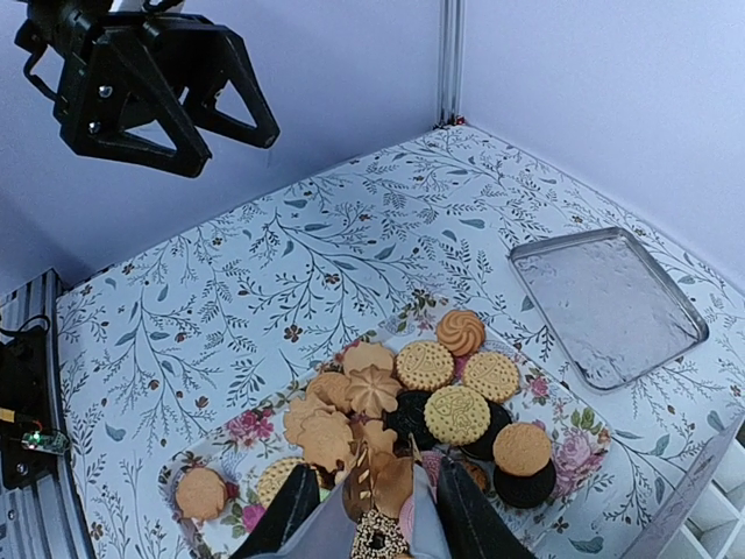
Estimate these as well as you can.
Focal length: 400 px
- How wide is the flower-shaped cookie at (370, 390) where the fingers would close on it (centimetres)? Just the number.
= 3.5
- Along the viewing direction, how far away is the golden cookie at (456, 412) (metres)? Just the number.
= 0.269
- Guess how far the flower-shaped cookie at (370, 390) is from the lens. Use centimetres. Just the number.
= 28.1
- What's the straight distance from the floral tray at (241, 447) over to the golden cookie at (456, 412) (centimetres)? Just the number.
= 16.5
